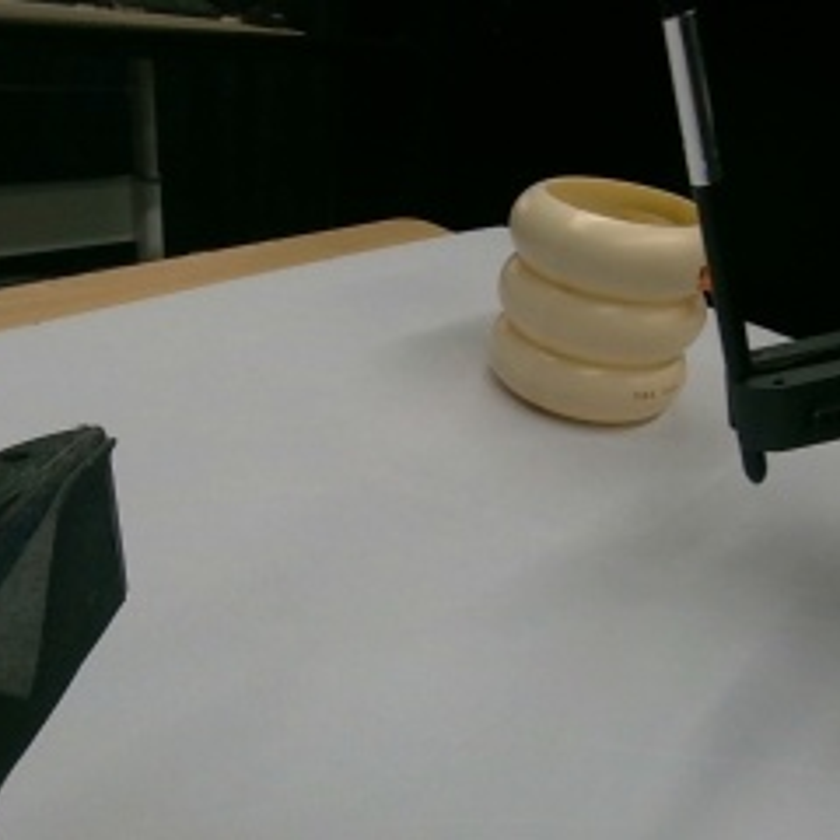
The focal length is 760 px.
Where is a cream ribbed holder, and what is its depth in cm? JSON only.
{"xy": [600, 320], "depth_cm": 34.1}
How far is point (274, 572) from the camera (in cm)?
26.2
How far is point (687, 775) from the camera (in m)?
0.21
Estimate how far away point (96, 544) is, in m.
0.08
